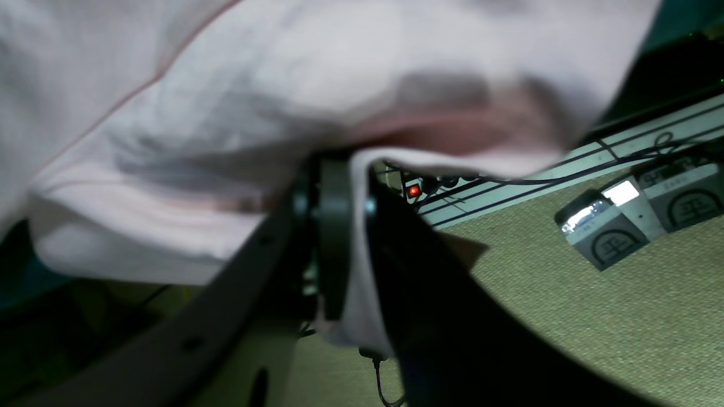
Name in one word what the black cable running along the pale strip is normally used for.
Wiring
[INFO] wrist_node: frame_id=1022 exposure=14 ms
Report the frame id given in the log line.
The frame id in the log line is 1022.
Say which is more distant from the camera: the carpet floor at 597,343 or the surface at 663,186.
the carpet floor at 597,343
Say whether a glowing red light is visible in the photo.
Yes, there is one.
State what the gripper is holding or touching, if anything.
The gripper is touching a pale, whitish-pink cloth.
